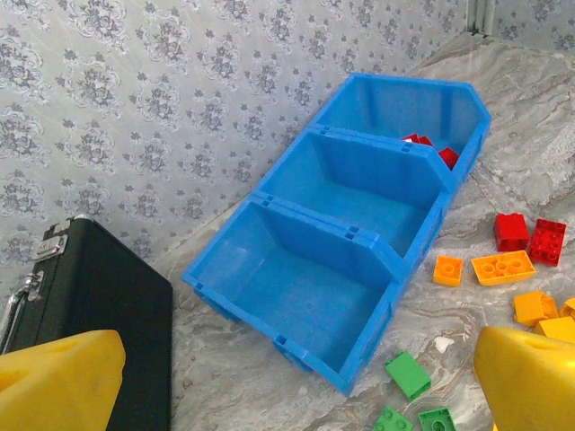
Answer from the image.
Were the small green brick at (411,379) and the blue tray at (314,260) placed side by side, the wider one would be the blue tray.
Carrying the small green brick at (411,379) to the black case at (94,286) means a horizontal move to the left in the frame.
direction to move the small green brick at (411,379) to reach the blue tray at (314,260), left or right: left
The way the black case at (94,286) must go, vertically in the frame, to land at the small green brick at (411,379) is down.
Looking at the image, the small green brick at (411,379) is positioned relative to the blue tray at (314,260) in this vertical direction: down.
